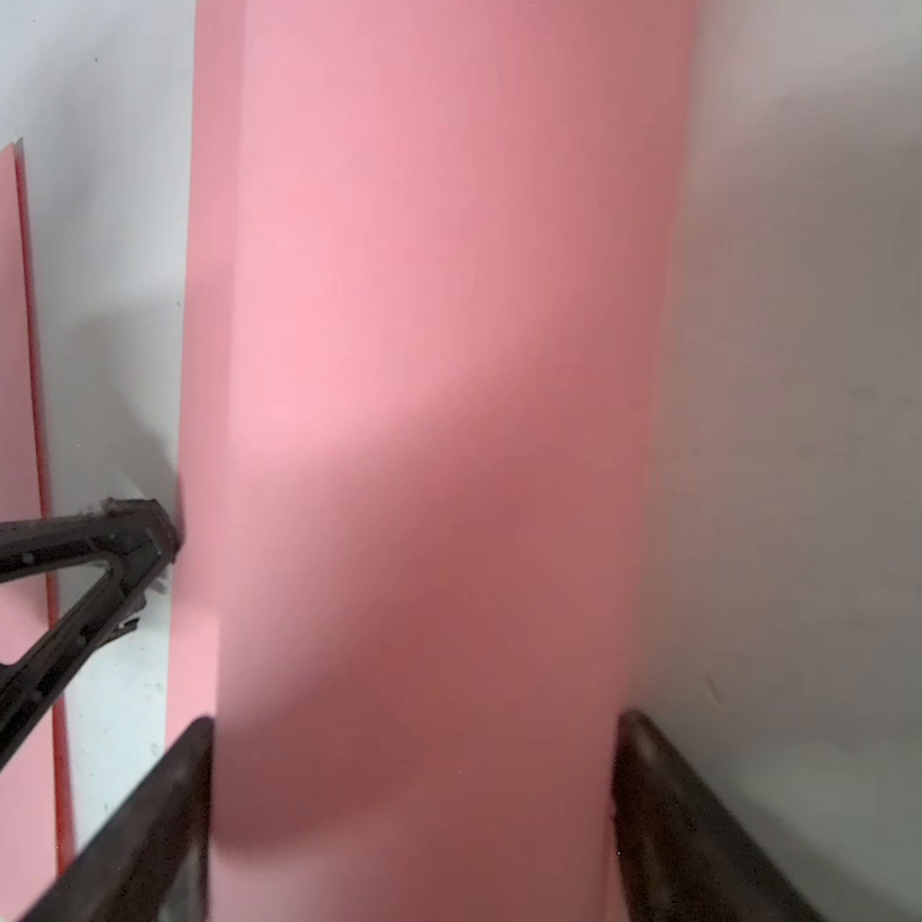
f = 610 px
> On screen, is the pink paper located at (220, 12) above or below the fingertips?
The pink paper located at (220, 12) appears above the fingertips in the camera image.
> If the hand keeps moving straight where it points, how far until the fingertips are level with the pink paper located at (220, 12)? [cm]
13.4 centimeters or so.
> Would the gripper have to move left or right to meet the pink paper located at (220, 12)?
The pink paper located at (220, 12)? left.
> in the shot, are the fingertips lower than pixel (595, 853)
No.
